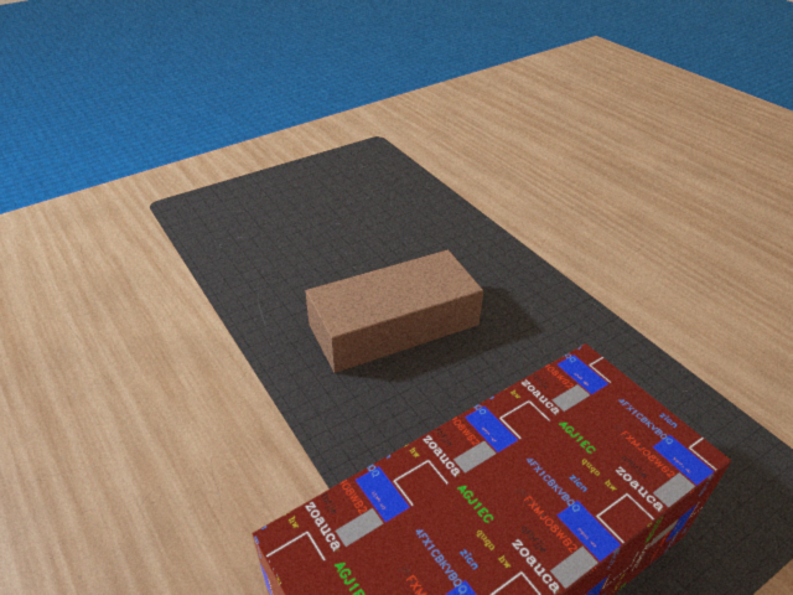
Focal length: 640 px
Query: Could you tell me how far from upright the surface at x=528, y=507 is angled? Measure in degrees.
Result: 90°
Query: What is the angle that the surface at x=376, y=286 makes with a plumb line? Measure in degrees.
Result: 90°
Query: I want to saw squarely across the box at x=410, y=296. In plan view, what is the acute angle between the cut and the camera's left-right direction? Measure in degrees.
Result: 64°
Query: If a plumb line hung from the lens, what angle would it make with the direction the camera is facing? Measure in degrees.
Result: 48°
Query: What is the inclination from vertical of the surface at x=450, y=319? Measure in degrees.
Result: 0°
